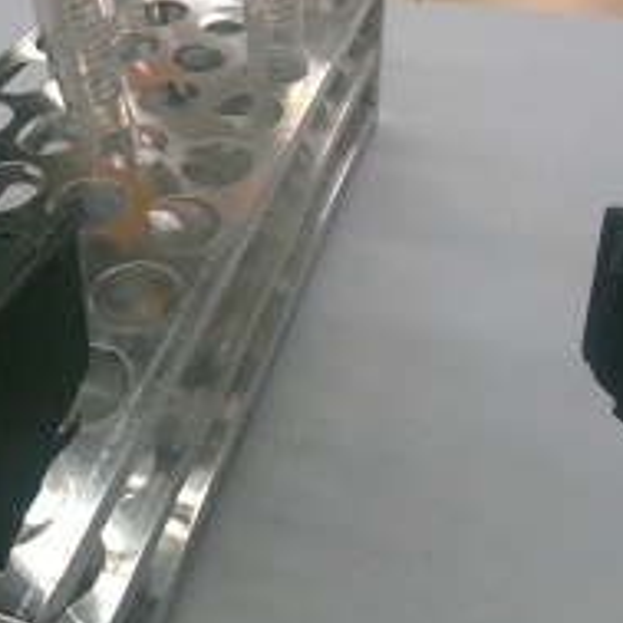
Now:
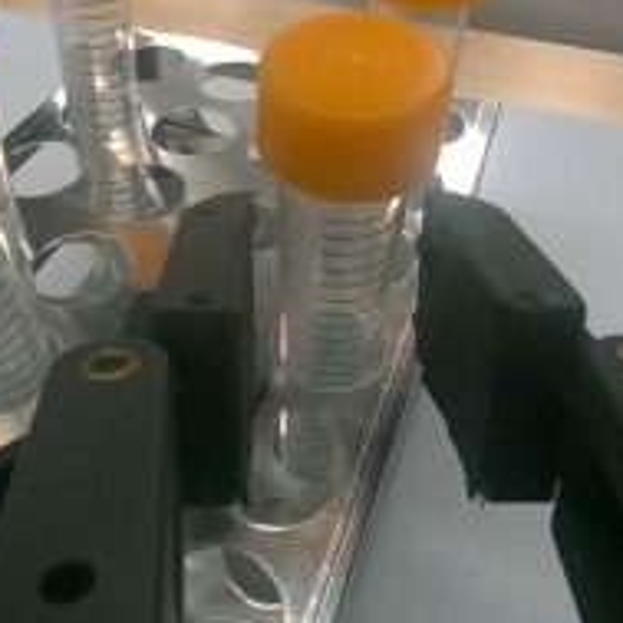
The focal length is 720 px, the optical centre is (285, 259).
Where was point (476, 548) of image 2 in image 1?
[394, 247]
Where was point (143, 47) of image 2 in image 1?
out of view
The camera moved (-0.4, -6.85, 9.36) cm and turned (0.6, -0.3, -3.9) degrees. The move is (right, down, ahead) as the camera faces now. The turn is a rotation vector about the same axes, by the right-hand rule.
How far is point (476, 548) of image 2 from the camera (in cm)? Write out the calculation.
In image 1: (394, 247)
Lens distortion: small
Corrected for the turn = (394, 247) rotated by (-0.6, 0.3, 3.9) degrees = (398, 262)
Disparity in y = 262 - 548 = -286 px
Pixels from centre = 262 - 259 = 3 px
Depth = (focal length × move down - pixels from centre × move ahead) / disparity = (720 × (-6.85) - 3 × 9.36) / (-286) = (-4932 - 28.08) / (-286) = -4960.08 / (-286) = 17.3 cm
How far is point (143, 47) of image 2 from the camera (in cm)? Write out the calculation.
In image 1: out of view, so can't triangulate
Depth ≈ 18.9 cm
